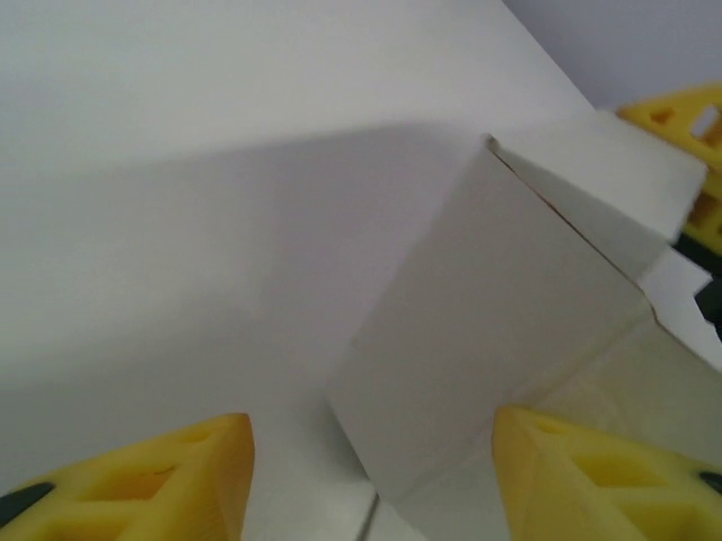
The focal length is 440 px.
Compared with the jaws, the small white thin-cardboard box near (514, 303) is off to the right.
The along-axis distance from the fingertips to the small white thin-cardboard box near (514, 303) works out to 1 centimetre.
